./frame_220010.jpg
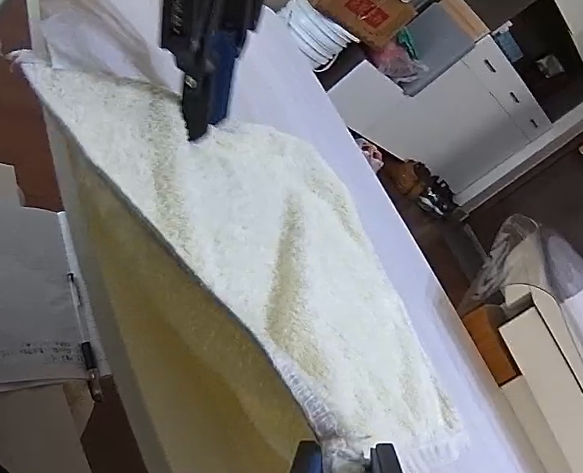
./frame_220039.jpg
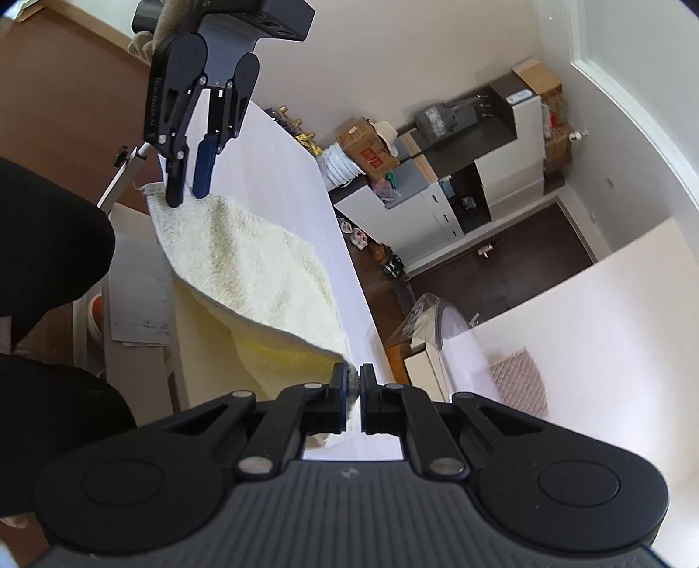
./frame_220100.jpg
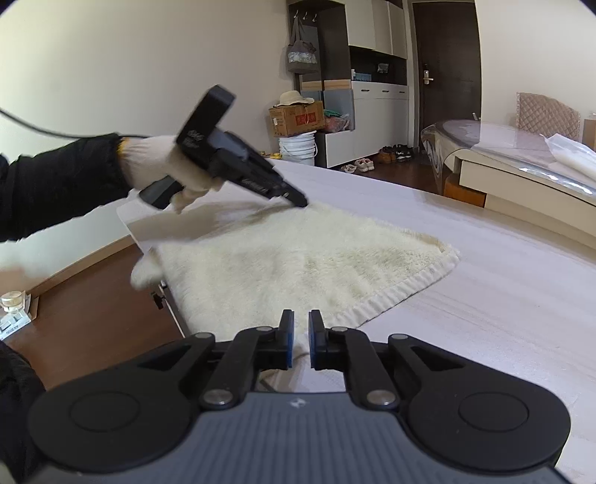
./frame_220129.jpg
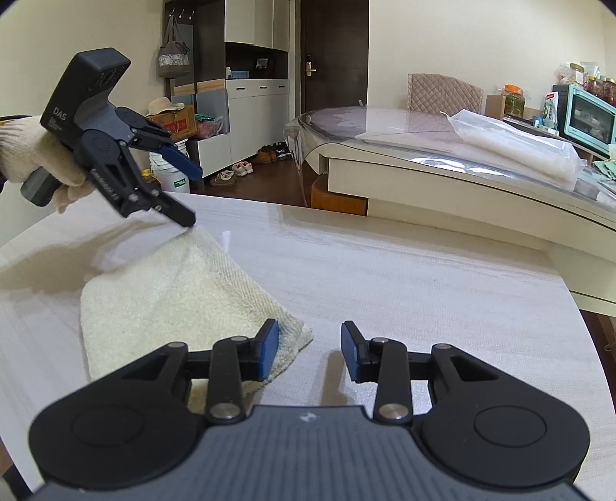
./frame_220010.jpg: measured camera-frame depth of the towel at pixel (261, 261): 289 millimeters
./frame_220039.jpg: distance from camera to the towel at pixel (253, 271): 271 millimeters
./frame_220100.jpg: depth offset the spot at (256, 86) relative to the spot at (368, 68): -610 millimeters
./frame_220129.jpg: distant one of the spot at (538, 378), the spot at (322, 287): the spot at (322, 287)
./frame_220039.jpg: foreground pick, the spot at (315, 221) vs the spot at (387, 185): the spot at (315, 221)
